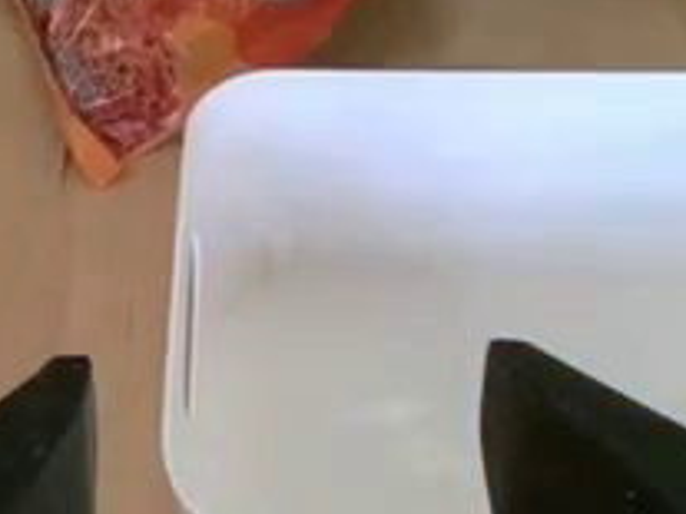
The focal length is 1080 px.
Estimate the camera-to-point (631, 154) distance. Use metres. 0.317 meters
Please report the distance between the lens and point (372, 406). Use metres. 0.317 meters
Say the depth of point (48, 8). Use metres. 0.393 meters
